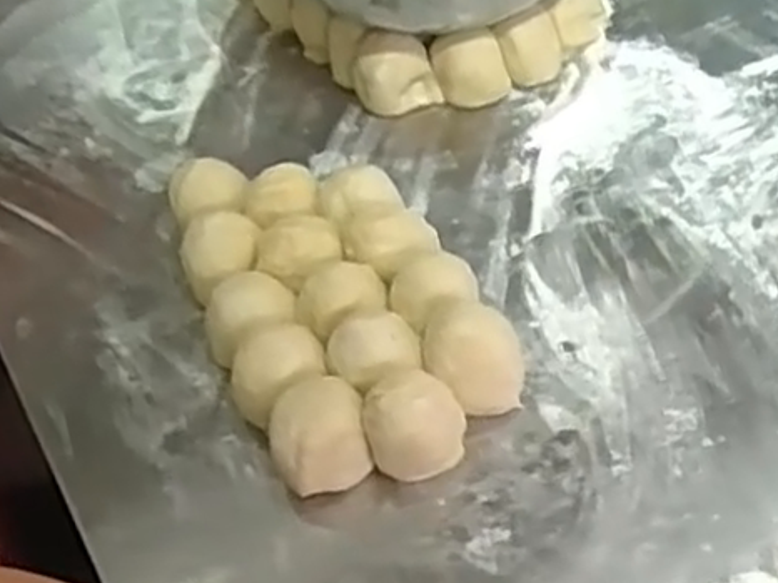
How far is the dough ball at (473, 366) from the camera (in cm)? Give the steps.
Edge pixels: (473, 300), (473, 417)
True size: about 6.3 cm
Size in the image = 417 - 300 = 117 px
Focal length: about 1100 px
Distance = focal length * true size / size in the image = 1100 * 6.3 / 117 = 59.2 cm
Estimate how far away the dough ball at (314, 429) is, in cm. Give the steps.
Edge pixels: (318, 375), (318, 495)
True size: about 6.3 cm
Size in the image = 495 - 375 = 120 px
Distance = focal length * true size / size in the image = 1100 * 6.3 / 120 = 57.8 cm
